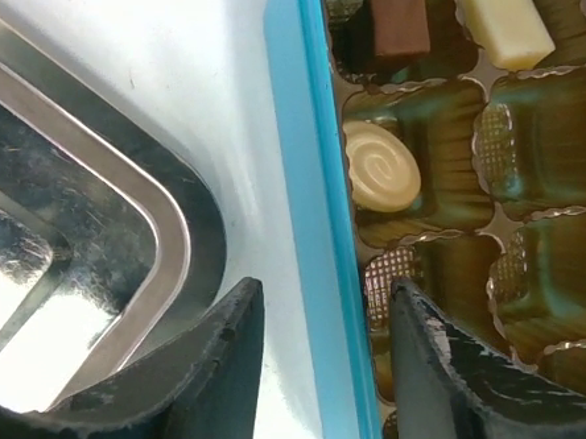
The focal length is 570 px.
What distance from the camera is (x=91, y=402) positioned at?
2.95 inches

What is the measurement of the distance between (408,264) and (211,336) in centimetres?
8.3

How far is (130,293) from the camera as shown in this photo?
18.6 centimetres

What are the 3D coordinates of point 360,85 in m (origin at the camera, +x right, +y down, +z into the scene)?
(0.020, -0.038, 0.161)

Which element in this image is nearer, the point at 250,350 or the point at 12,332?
the point at 250,350

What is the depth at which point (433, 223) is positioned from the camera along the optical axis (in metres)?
0.168

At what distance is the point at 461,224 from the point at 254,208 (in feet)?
0.225

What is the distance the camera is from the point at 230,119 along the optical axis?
0.620 ft

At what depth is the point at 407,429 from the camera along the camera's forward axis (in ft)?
0.353

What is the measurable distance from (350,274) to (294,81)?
2.15 inches

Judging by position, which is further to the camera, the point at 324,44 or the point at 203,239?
the point at 203,239

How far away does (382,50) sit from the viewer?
15.9cm

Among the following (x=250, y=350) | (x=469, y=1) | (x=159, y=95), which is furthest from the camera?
(x=159, y=95)

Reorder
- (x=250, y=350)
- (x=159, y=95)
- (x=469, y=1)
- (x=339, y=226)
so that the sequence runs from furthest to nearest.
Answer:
(x=159, y=95), (x=469, y=1), (x=339, y=226), (x=250, y=350)

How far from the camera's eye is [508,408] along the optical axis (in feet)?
0.219

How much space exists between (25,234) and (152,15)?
78 mm

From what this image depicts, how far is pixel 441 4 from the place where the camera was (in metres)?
0.159

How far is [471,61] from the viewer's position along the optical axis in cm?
15.4

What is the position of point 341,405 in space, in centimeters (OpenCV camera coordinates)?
(1.4, 5.3, 16.3)

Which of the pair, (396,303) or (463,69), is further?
(463,69)

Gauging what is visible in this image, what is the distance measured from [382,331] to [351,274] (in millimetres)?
30

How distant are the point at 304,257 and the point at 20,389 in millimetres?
96

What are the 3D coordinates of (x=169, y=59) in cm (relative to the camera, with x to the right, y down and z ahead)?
(-3.9, -5.1, 18.4)
